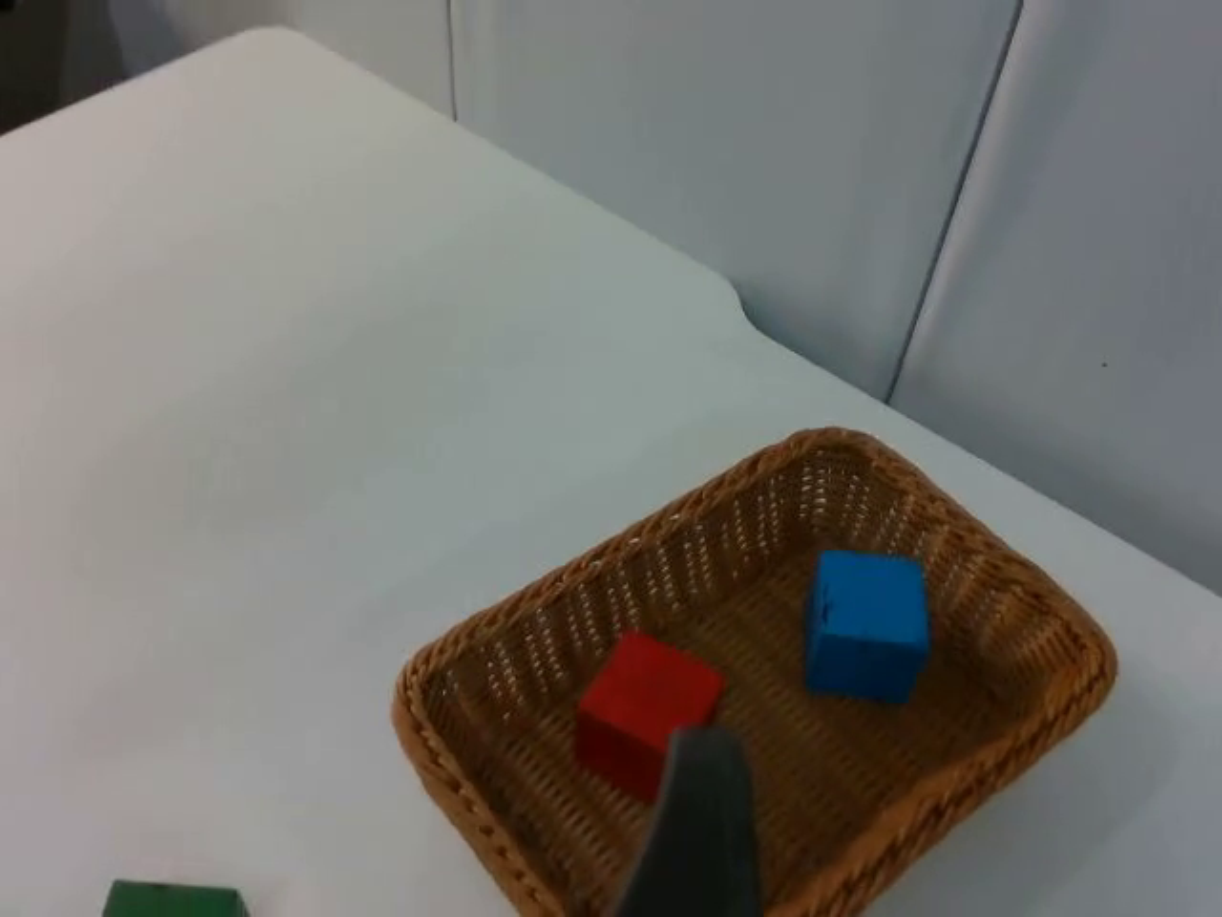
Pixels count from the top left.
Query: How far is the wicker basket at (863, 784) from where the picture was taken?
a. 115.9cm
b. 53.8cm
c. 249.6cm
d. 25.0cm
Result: b.
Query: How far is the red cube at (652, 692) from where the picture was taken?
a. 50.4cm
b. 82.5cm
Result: a.
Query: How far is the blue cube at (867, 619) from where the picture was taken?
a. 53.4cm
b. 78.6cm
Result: a.
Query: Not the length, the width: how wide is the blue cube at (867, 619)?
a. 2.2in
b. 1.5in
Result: a.
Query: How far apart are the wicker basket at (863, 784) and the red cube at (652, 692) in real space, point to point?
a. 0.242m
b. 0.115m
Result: b.
